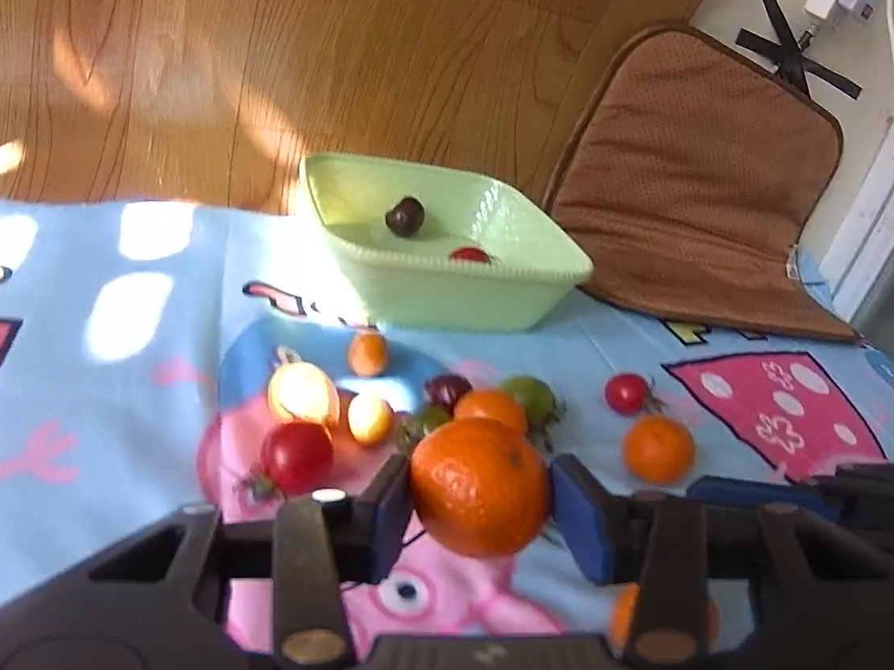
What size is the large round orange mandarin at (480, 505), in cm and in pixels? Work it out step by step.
Physical span ~ 3.5 cm
Opposite edges: (480, 418), (480, 557)
Apparent span = 557 - 418 = 139 px
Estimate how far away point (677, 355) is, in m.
0.424
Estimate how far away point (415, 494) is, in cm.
14.3
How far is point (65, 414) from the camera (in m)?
0.209
